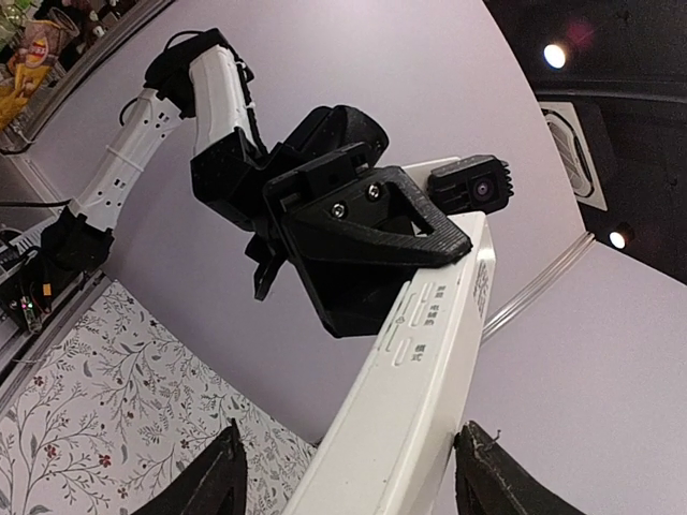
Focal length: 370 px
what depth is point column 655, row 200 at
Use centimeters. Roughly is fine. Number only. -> 189
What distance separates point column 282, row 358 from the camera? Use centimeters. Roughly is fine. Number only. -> 81
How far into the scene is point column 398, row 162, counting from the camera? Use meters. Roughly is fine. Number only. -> 0.70
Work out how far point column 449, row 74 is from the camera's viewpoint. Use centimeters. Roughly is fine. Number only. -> 65
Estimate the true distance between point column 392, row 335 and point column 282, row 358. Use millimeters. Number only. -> 757
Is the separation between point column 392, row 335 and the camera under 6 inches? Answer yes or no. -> Yes.
